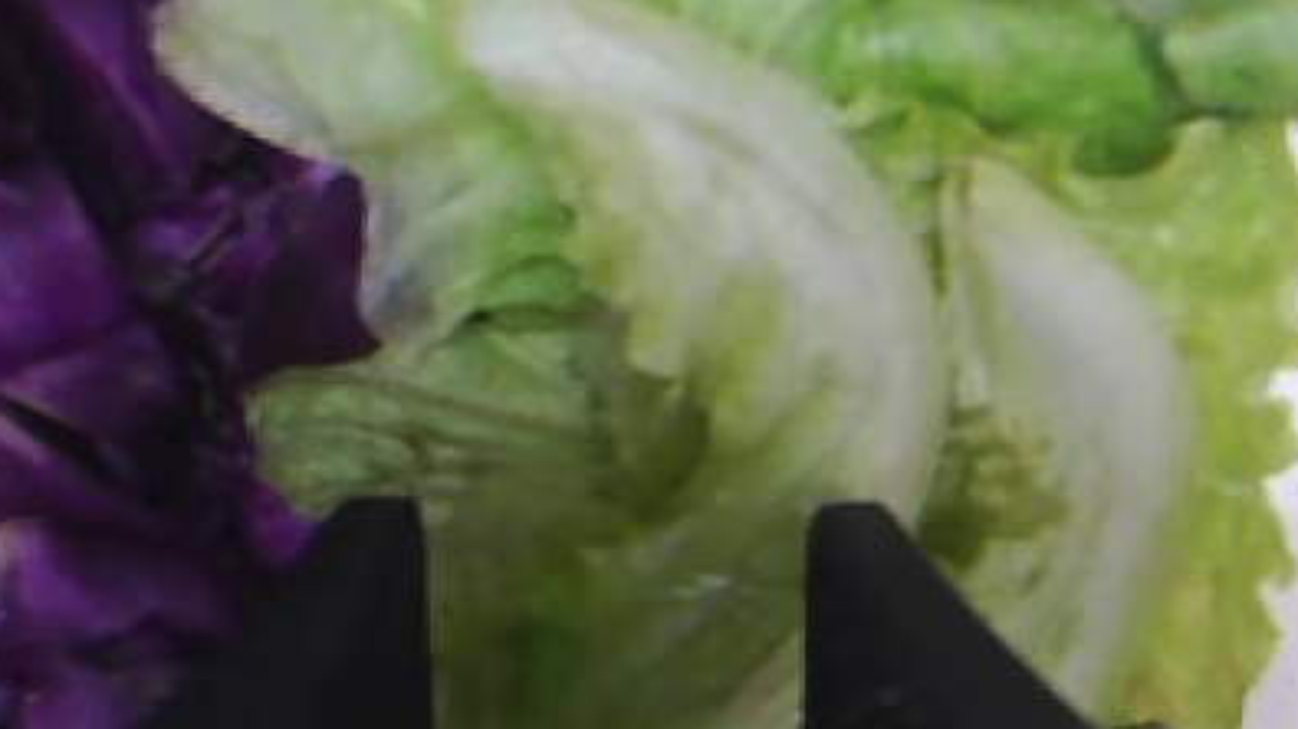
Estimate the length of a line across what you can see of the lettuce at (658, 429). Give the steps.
Physical size ≈ 8.6 cm
Edge pixels: (264, 393), (1275, 487)
Apparent size = √((1275 - 264)² + (487 - 393)²) = 1015 px
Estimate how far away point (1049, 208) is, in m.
0.123
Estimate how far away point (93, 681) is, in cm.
14.9
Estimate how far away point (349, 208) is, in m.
0.133
